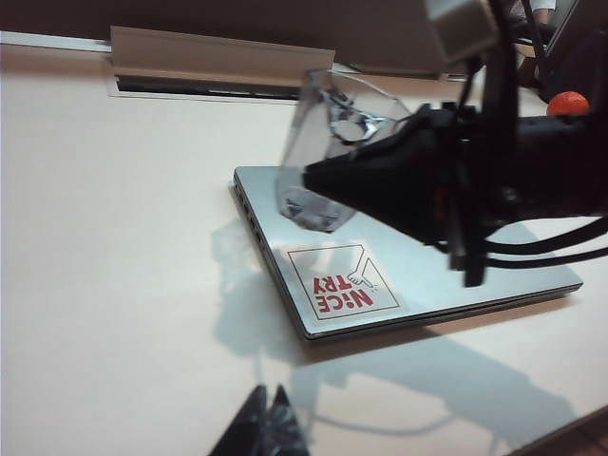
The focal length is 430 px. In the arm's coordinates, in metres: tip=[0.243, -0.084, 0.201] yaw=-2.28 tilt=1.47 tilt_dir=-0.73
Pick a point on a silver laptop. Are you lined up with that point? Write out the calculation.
Silver laptop: at (364, 275)
Where the gripper would land if it went straight down: below the image
Offset right in the image ≈ 0.084 m
Offset up in the image ≈ 0.233 m
Image right, in the arm's axes = (cos(yaw), sin(yaw)) = (cos(-2.28), sin(-2.28)) = (-0.651, -0.759)
Image up, in the arm's axes = (-sin(yaw), cos(yaw)) = (0.759, -0.651)
Move = offset right · image right + offset up · image up = 0.084 · (-0.651, -0.759) + 0.233 · (0.759, -0.651) = (0.122, -0.215) m
New position = tip + move = (0.243, -0.084) + (0.122, -0.215) = (0.365, -0.299) m
Distance to move = √(0.122² + (-0.215)²) = 0.247 m
Lined up (within 0.02 m)? 0.247 ≥ 0.02, so no
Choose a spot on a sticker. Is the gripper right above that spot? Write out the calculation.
Sticker: at (343, 282)
Where the gripper would land if it went straight down: below the image
Offset right in the image ≈ 0.064 m
Offset up in the image ≈ 0.218 m
Image right, in the arm's axes = (cos(yaw), sin(yaw)) = (cos(-2.28), sin(-2.28)) = (-0.651, -0.759)
Image up, in the arm's axes = (-sin(yaw), cos(yaw)) = (0.759, -0.651)
Move = offset right · image right + offset up · image up = 0.064 · (-0.651, -0.759) + 0.218 · (0.759, -0.651) = (0.124, -0.190) m
New position = tip + move = (0.243, -0.084) + (0.124, -0.190) = (0.367, -0.274) m
Distance to move = √(0.124² + (-0.190)²) = 0.227 m
Lined up (within 0.02 m)? 0.227 ≥ 0.02, so no
